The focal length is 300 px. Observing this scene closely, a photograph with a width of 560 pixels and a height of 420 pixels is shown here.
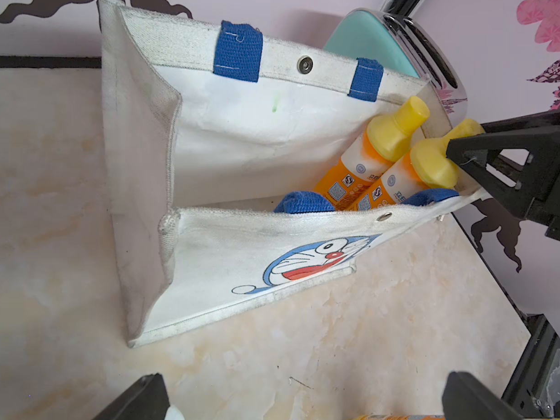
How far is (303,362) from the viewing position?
0.378 m

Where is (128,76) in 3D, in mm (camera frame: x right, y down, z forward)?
(-96, -79, 205)

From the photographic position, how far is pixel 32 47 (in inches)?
17.07

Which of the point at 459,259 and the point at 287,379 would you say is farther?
the point at 459,259

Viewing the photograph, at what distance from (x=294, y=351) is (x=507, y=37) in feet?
2.314

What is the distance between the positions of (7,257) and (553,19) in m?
0.885

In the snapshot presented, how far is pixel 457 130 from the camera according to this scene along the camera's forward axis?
0.266 meters

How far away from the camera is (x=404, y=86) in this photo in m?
0.329

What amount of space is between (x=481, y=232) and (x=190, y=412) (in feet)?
2.410

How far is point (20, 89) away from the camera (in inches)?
15.29

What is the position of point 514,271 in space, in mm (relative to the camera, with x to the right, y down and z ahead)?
(562, 138, 683)

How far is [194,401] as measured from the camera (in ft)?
1.025

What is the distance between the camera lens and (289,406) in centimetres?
34.7

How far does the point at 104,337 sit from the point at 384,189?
0.316 m

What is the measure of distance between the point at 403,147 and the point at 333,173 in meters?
0.095

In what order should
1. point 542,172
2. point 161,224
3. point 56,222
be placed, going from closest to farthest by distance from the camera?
point 161,224
point 542,172
point 56,222

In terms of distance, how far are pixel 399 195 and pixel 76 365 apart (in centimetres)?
34.4

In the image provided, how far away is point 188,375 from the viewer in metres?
0.321

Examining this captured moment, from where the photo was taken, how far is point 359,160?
0.345 metres

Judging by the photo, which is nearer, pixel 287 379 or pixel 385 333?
pixel 287 379

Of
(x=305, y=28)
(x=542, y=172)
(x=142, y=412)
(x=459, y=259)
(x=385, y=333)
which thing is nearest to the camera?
(x=142, y=412)

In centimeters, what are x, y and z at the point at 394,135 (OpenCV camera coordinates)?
(12.2, -7.3, 31.5)
